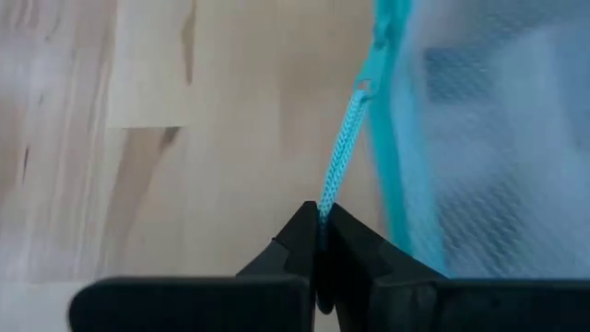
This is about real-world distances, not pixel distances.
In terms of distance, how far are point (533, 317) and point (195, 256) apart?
12.8 centimetres

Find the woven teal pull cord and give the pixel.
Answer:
(329, 199)

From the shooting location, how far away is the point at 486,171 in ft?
0.42

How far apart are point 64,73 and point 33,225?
79mm

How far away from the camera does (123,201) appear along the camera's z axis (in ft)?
0.47

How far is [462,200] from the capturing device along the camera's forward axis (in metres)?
0.13

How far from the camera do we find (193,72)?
15.2 centimetres

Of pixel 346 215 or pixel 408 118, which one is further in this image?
pixel 408 118

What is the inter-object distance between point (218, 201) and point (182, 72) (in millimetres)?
69

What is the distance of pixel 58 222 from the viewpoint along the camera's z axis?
0.14 metres

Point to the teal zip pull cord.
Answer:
(340, 158)

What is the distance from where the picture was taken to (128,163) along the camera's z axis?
14.6 centimetres

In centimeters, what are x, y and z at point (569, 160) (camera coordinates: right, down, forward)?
(11.6, -0.2, 12.4)

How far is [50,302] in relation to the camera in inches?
5.44

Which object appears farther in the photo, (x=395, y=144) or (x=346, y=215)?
(x=395, y=144)

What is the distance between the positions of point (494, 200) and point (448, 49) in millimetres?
73

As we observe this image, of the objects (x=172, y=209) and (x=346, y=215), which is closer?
(x=346, y=215)

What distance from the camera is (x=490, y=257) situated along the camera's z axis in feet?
0.40

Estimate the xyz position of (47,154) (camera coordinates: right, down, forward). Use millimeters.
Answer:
(-124, -6, 150)

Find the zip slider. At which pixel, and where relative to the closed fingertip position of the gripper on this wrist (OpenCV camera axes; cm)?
[367,88], offset (2.5, -5.6, 3.3)
